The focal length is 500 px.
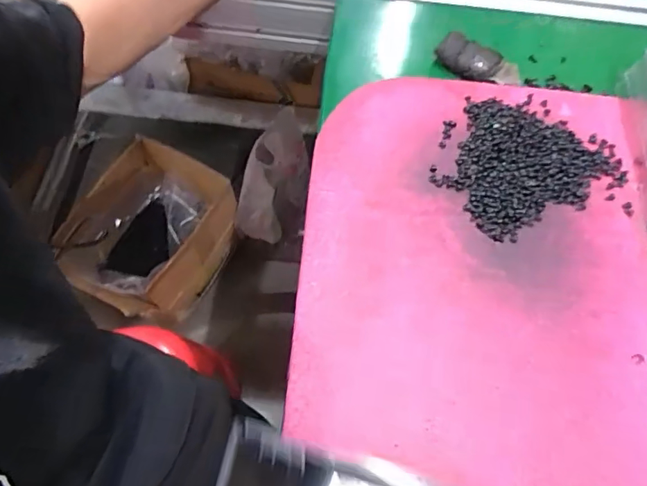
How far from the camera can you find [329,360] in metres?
0.309

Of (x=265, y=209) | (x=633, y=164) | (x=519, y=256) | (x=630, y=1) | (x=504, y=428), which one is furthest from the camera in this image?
(x=265, y=209)

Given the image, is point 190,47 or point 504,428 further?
point 190,47

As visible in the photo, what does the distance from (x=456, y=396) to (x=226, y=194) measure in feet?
2.493

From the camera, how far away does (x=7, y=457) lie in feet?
1.140

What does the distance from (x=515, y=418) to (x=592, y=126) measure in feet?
0.787

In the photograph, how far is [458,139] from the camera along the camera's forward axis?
1.271 feet

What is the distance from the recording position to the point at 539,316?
33.3cm

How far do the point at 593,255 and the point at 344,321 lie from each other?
0.184 m

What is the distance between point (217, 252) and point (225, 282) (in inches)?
6.73

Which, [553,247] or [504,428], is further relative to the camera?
[553,247]

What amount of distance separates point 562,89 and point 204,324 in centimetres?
94.6

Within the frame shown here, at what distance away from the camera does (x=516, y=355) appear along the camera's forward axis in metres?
0.320

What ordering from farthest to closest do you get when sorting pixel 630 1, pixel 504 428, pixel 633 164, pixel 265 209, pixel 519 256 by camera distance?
1. pixel 265 209
2. pixel 630 1
3. pixel 633 164
4. pixel 519 256
5. pixel 504 428

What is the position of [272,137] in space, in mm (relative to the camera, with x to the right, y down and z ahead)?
(-96, -196, 925)

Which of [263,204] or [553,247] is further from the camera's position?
[263,204]

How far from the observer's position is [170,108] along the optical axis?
1.185m

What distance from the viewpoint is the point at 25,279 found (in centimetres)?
31.4

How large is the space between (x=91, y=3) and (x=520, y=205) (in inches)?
14.65

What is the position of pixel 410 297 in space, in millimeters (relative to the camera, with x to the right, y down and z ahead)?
(57, 36, 329)

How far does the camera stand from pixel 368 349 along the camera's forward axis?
1.025 ft

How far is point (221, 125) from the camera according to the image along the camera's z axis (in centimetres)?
115.8

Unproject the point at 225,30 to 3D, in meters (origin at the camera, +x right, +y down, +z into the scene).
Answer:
(-0.103, -0.224, 0.524)
